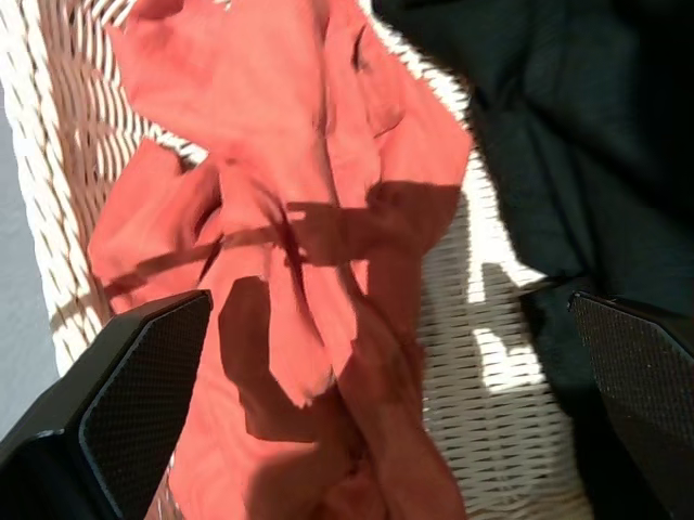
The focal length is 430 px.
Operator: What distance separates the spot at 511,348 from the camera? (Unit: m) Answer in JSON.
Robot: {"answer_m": 0.197}
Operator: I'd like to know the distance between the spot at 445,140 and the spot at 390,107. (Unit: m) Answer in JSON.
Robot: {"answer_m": 0.029}
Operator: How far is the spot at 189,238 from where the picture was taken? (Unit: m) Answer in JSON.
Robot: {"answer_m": 0.183}
